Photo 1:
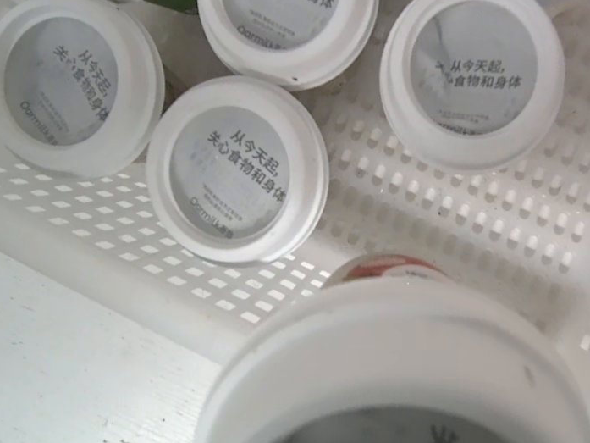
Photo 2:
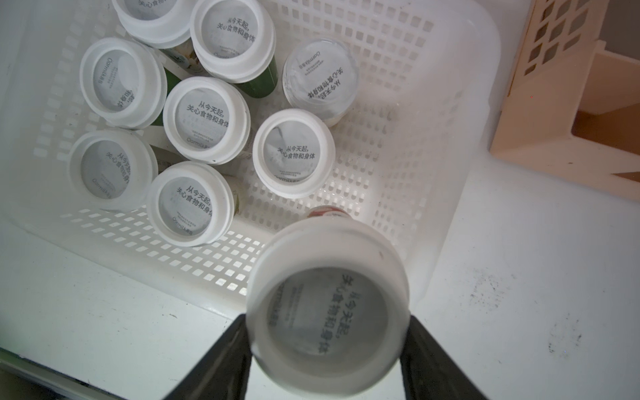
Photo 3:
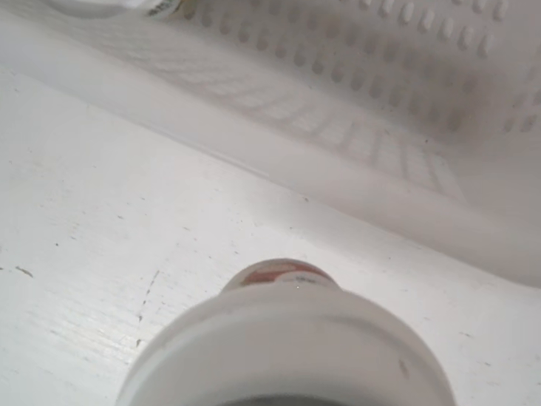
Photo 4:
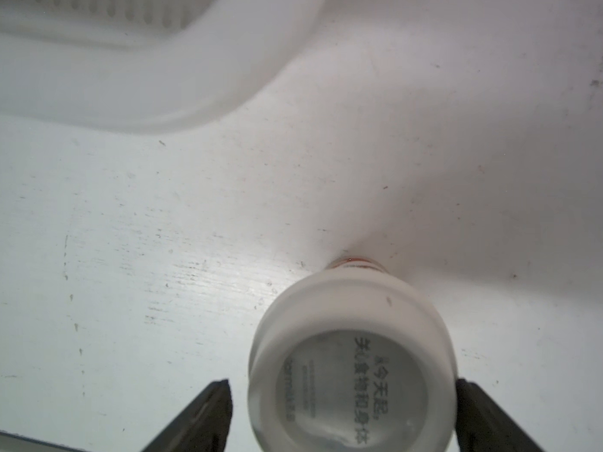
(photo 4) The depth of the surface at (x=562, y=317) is 14 cm.
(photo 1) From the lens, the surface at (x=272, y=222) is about 22 cm away.
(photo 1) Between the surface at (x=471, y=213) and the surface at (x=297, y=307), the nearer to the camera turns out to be the surface at (x=297, y=307).
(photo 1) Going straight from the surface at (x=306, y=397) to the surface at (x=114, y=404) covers 28 cm.
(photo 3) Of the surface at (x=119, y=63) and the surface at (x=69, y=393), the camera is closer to the surface at (x=119, y=63).
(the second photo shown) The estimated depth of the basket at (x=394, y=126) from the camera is 26 cm.
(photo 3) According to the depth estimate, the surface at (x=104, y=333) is 25 cm from the camera.
